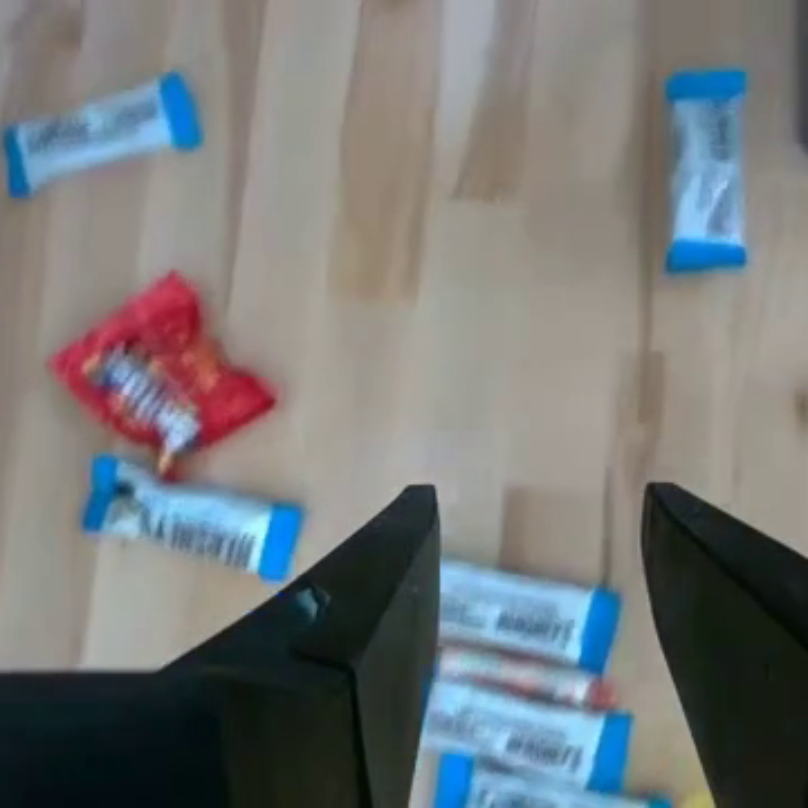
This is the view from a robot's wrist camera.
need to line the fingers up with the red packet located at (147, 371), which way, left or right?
left
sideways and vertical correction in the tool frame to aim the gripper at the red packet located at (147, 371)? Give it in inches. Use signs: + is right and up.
-6.3, -1.7
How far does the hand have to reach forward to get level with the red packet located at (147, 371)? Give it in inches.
8.0
